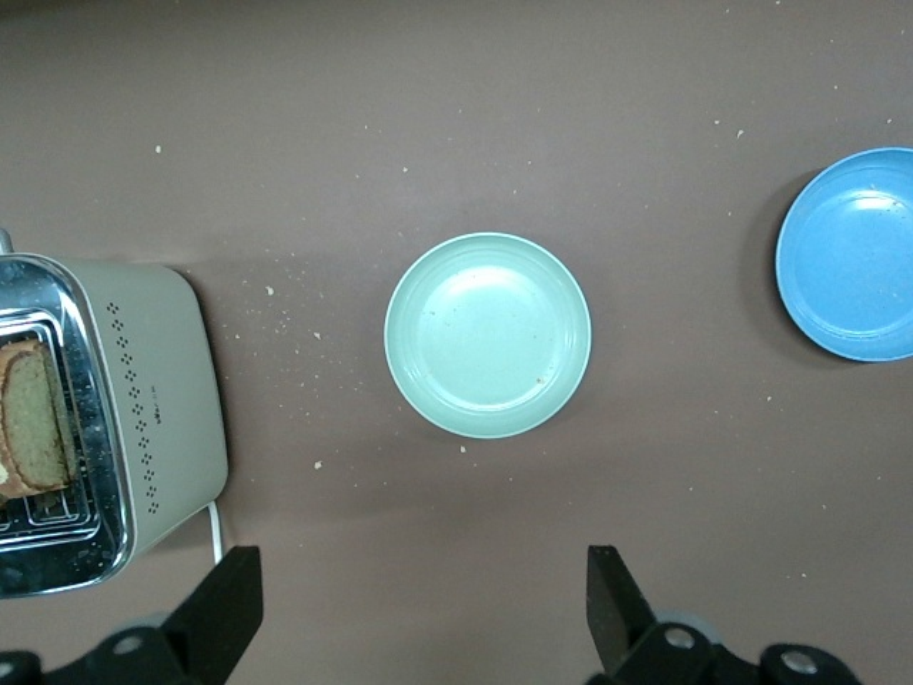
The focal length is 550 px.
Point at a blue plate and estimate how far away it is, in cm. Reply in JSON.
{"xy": [855, 253], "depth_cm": 52.2}
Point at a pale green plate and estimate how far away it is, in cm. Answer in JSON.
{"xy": [487, 336], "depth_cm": 54.3}
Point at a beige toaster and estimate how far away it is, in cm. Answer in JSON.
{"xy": [143, 387], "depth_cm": 43.0}
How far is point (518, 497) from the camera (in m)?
0.57
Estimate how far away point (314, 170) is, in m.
0.54
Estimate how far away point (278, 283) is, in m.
0.55
